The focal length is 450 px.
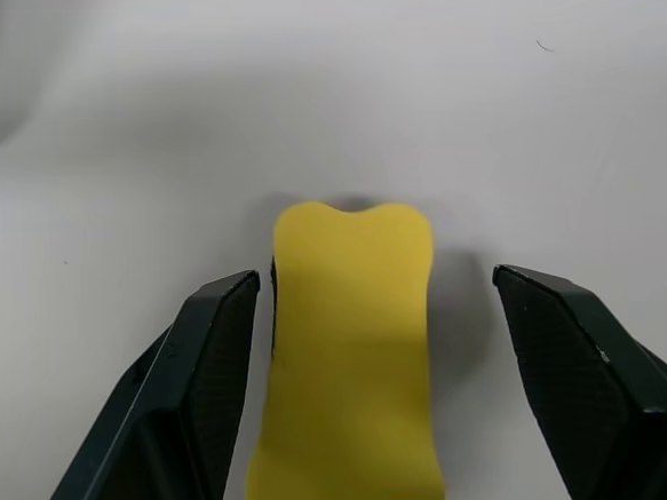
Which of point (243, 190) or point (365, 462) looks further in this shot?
point (243, 190)

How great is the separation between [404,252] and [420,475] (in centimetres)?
4.8

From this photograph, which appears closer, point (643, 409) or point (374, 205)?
point (643, 409)

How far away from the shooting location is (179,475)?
6.4 centimetres

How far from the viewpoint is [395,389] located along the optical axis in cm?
9.4

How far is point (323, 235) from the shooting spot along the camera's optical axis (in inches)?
4.20

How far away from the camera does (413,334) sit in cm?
10.0

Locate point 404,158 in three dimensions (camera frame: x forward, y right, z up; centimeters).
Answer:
(13.0, 2.1, 2.6)

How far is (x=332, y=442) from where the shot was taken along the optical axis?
8.4cm

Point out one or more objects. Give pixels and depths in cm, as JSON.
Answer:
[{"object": "eraser", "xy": [352, 350], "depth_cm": 9.5}]

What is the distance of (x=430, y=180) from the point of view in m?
0.13

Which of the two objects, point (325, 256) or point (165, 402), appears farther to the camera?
point (325, 256)

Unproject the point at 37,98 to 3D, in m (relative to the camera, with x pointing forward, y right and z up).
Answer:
(0.126, -0.085, 0.043)

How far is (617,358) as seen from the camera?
0.216ft

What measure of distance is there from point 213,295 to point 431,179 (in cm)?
7.5

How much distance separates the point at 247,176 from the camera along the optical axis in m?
0.13
